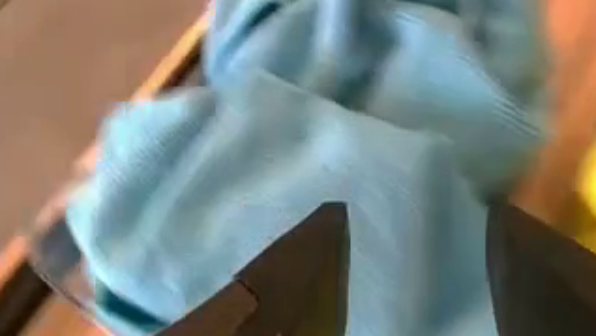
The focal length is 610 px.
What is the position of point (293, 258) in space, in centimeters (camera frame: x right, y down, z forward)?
(0.0, 1.2, 8.2)

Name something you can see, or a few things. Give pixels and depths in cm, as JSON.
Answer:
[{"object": "teal towels", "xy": [327, 143], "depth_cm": 21.6}]

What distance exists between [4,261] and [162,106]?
174mm

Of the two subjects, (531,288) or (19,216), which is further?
(19,216)

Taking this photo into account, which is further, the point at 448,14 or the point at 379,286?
the point at 448,14

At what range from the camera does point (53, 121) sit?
1.573 metres

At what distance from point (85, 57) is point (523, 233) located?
1.708 meters

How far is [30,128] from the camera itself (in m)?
1.570

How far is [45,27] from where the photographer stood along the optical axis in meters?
1.739

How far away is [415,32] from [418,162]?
62 mm

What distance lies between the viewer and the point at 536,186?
33.3cm

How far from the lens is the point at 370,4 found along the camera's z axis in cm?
25.0

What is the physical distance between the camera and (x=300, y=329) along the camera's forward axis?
65 millimetres

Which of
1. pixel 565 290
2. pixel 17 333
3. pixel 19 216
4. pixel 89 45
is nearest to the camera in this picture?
pixel 565 290

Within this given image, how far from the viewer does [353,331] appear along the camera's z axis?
192mm

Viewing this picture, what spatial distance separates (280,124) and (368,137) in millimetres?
36

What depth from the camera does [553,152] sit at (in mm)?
341

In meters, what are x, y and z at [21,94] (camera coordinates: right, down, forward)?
(-0.699, -0.190, 1.632)
